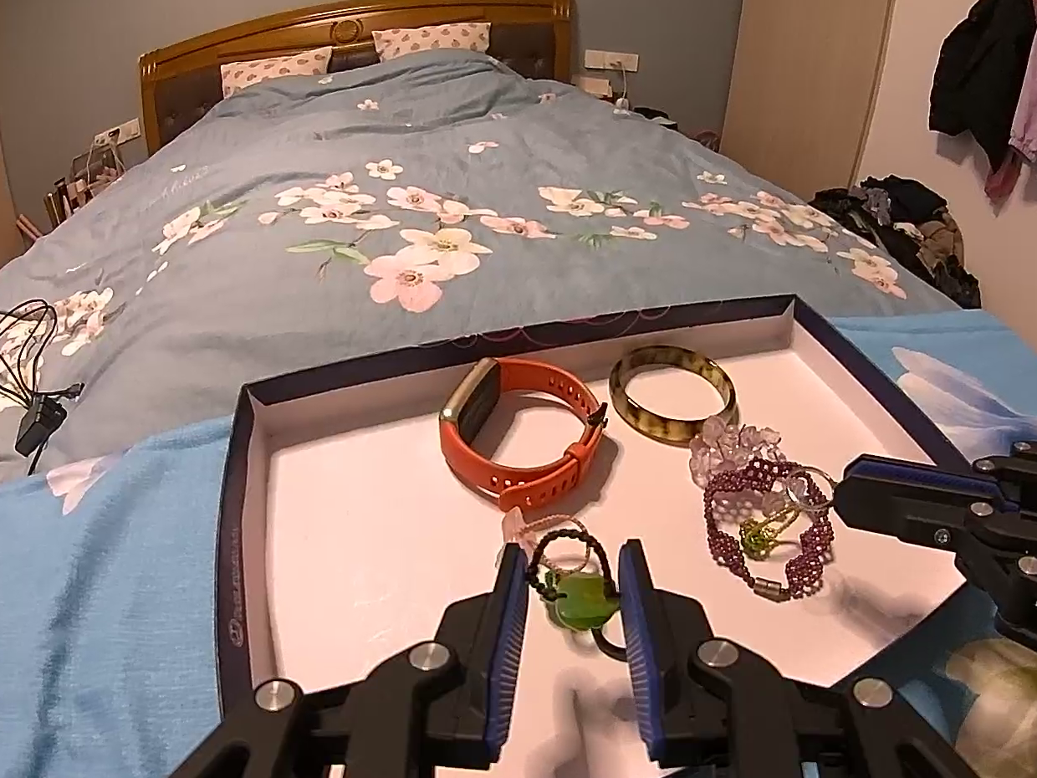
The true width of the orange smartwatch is 6 cm.
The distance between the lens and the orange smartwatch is 18 cm.
